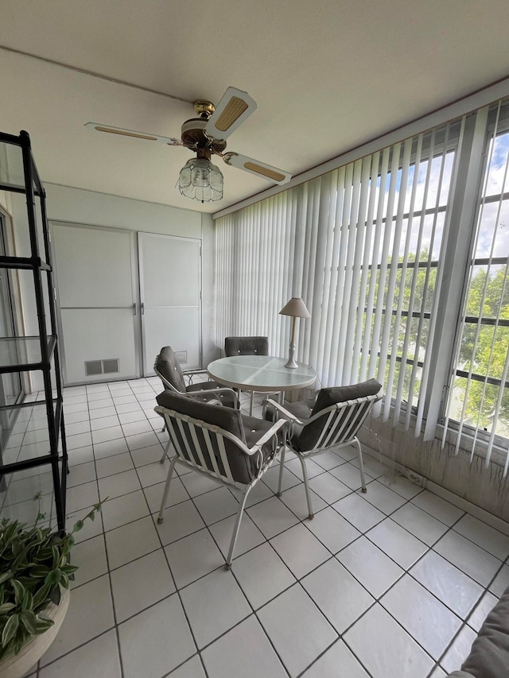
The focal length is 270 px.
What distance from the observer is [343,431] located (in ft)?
5.75

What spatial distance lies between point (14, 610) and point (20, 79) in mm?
2482

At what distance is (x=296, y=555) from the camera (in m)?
1.51

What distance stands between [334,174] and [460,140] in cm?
98

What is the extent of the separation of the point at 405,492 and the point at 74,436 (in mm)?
2855

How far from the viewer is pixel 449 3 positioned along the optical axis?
109cm

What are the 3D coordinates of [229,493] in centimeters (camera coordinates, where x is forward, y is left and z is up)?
(195, 18, -110)

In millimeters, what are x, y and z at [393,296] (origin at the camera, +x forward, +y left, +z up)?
(2098, -1062, 322)

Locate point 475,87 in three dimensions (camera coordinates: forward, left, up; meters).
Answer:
(1.54, -1.24, 1.41)

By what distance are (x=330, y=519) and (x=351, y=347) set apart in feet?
4.33

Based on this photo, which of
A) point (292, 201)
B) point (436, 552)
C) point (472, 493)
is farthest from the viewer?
point (292, 201)

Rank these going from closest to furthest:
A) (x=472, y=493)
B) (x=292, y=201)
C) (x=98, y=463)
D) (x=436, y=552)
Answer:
1. (x=436, y=552)
2. (x=472, y=493)
3. (x=98, y=463)
4. (x=292, y=201)

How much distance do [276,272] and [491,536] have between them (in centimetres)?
284

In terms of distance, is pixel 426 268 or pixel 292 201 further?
pixel 292 201

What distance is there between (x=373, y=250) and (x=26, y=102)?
2.58 meters

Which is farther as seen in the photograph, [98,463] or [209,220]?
[209,220]

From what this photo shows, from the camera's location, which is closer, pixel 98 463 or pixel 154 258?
pixel 98 463

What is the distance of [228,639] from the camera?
1.14 meters

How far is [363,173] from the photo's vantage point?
2.24 meters

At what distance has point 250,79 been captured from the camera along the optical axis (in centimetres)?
152

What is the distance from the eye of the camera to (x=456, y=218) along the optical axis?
1.78 m

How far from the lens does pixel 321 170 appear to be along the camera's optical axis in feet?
8.25

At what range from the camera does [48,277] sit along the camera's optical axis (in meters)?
1.57
